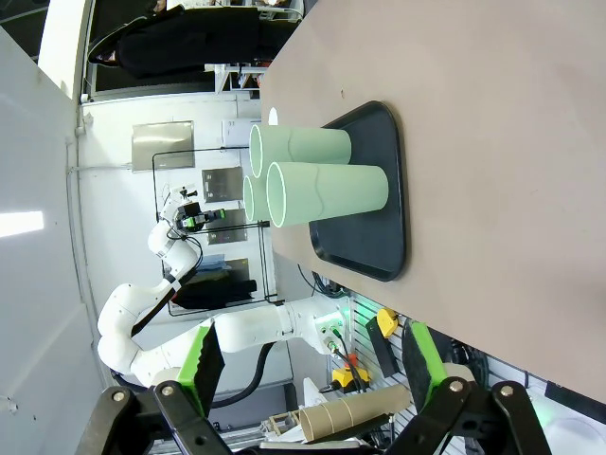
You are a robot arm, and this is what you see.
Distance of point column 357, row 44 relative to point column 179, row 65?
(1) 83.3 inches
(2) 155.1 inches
(1) 83.3 inches
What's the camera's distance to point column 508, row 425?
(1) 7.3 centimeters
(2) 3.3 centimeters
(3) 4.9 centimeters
(1) 7.3 centimeters
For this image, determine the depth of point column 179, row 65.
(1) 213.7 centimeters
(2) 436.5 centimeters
(1) 213.7 centimeters
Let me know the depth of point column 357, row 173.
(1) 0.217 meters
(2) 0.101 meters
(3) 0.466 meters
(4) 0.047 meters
(3) 0.466 meters
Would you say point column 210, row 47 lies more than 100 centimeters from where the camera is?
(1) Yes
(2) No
(1) Yes
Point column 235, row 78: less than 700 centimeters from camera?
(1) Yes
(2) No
(1) Yes
